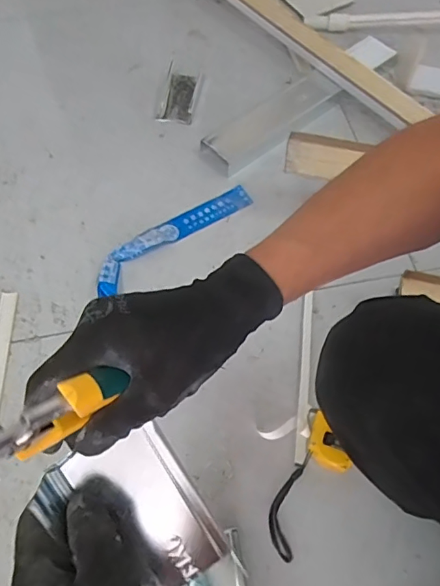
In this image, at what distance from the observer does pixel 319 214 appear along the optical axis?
0.304 m

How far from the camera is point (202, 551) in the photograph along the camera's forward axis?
0.328 m

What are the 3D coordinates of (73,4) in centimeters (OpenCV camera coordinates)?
(-29.6, -58.3, 97.6)

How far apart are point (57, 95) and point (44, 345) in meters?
0.486

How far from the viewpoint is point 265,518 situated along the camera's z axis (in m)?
0.614

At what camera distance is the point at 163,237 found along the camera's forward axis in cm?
78.8

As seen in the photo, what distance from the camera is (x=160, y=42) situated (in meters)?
0.958

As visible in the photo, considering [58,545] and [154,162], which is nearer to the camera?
[58,545]

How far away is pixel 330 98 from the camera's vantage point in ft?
3.020

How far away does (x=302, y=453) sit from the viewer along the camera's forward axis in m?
0.631

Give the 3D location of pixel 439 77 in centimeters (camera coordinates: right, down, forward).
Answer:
(40.7, -40.2, 91.0)

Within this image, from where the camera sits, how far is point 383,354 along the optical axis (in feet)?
1.026

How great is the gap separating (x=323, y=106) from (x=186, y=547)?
832mm

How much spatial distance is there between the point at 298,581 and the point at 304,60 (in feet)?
2.789

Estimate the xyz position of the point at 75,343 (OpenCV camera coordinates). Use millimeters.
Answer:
(-79, 28, 267)

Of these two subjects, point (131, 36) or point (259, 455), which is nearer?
point (259, 455)

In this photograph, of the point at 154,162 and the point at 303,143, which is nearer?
the point at 303,143

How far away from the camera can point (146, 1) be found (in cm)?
99.4

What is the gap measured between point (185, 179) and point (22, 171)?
0.908ft

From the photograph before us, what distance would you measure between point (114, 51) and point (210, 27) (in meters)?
0.203

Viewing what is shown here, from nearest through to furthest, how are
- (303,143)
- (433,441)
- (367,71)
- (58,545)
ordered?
(58,545) < (433,441) < (303,143) < (367,71)

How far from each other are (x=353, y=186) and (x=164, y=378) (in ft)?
0.546

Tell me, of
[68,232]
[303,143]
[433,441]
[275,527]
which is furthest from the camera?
[68,232]
